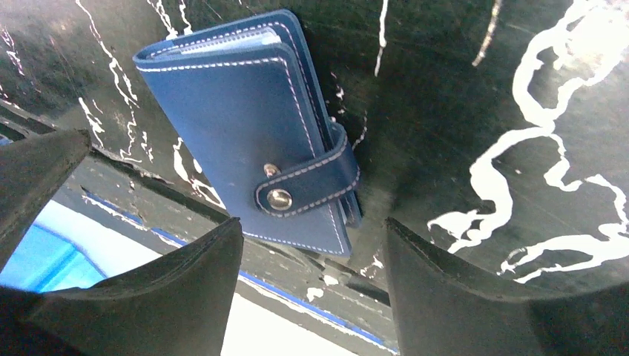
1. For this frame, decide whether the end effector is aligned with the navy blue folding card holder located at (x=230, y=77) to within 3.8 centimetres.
no
